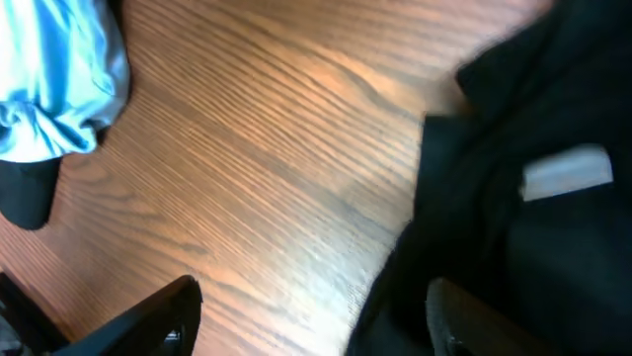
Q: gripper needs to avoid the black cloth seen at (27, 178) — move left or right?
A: right
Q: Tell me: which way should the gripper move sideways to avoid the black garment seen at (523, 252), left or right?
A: left
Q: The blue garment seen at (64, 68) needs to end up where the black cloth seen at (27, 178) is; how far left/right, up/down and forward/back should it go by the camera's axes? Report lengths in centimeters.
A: left 6.5 centimetres, down 9.1 centimetres, forward 3.8 centimetres
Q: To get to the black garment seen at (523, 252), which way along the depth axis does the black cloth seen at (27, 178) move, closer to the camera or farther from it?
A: closer
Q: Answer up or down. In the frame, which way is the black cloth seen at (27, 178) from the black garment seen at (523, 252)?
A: up
